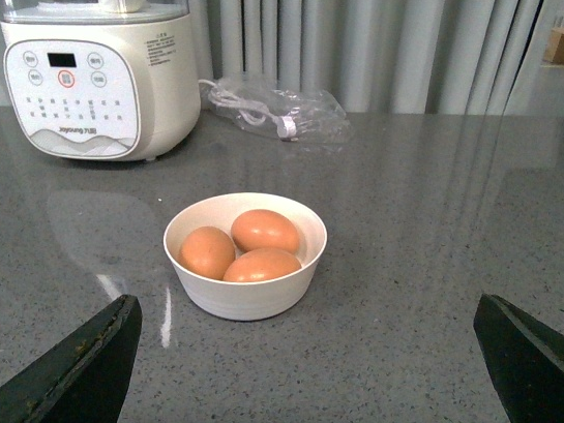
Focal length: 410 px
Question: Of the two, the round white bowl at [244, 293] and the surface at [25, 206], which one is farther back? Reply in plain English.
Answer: Comparing the surface at [25, 206] and the round white bowl at [244, 293], the more distant object is the surface at [25, 206].

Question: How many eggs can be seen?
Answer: Three

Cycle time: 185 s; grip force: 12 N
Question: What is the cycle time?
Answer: The cycle time is 185 s.

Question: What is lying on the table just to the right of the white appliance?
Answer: A clear plastic bag

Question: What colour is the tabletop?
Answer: Dark grey

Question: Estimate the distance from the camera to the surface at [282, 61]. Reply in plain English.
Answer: The range from the camera to the surface at [282, 61] is 69.1 cm.

